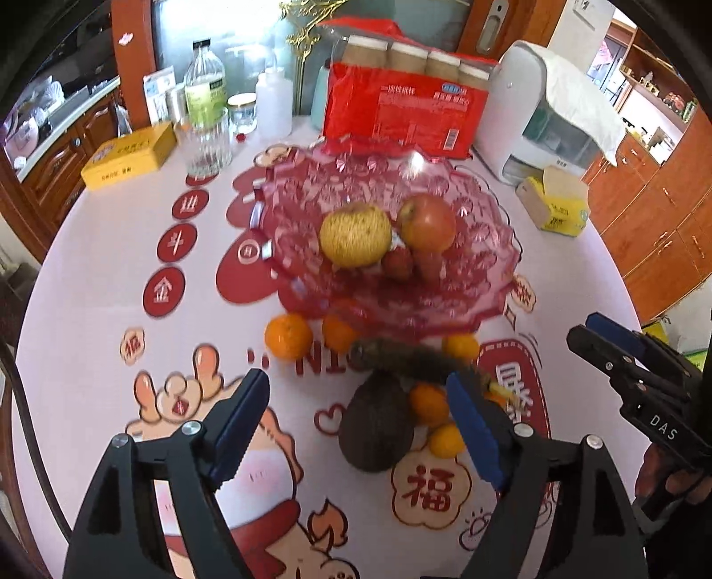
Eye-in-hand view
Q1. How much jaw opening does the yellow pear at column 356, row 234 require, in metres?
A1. 0.070 metres

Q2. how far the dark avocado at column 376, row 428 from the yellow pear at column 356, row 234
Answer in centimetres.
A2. 16.1 centimetres

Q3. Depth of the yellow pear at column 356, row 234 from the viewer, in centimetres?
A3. 23.9 centimetres

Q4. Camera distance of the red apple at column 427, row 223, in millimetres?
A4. 269 millimetres

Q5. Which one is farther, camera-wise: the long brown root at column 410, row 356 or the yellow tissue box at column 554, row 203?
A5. the yellow tissue box

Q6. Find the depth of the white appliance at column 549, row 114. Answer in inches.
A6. 11.2 inches

